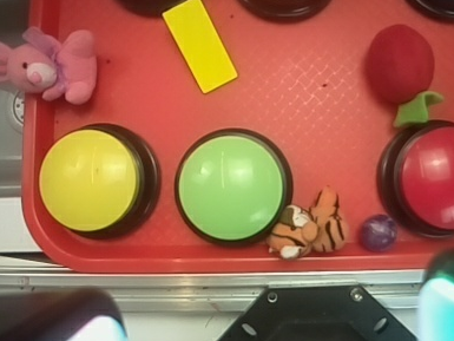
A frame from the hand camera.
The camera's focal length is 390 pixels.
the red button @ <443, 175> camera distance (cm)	26.5
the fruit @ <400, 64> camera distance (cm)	26.2
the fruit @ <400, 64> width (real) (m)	0.049
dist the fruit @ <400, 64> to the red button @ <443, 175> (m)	0.081
